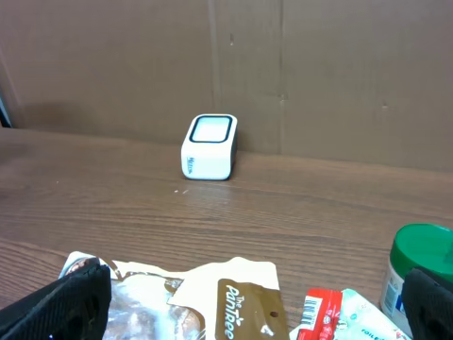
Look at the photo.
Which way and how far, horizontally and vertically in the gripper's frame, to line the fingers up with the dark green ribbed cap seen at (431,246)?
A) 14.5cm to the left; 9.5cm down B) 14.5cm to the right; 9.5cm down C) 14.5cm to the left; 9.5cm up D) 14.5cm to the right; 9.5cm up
B) 14.5cm to the right; 9.5cm down
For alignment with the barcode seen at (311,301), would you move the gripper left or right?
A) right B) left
A) right
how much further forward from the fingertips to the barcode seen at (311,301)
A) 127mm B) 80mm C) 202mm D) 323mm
A) 127mm
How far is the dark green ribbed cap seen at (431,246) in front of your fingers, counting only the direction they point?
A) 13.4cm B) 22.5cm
A) 13.4cm
